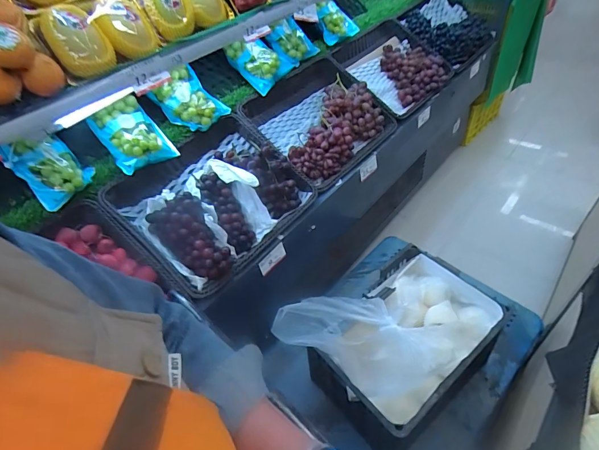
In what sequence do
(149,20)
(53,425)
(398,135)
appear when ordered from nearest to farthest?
(53,425)
(149,20)
(398,135)

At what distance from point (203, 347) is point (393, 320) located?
707 millimetres

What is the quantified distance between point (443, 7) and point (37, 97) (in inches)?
83.00

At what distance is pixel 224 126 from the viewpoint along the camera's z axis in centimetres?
121.8

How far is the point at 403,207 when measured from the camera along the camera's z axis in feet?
6.465

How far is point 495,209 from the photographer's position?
79.55 inches

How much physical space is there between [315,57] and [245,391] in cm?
140.3

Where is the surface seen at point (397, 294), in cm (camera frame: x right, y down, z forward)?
(29.9, 21.3, 112.4)

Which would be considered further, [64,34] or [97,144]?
[97,144]

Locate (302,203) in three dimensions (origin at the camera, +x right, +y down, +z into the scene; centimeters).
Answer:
(1.0, -6.6, 113.2)

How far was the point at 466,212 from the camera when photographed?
6.725ft

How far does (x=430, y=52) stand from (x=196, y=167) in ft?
4.142

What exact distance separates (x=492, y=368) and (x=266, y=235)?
836mm

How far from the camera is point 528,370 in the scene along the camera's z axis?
1182 mm

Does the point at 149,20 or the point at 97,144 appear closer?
the point at 149,20

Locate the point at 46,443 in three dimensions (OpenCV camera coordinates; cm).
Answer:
(-10.1, 8.8, 14.8)

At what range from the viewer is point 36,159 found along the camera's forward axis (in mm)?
889

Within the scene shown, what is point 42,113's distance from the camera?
2.450 ft

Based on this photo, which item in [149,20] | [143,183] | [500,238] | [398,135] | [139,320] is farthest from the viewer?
[500,238]

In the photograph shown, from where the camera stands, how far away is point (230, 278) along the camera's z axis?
0.982 m

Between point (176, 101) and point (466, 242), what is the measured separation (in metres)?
1.485

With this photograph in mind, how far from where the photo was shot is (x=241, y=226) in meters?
1.032

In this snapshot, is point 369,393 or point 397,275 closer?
point 369,393
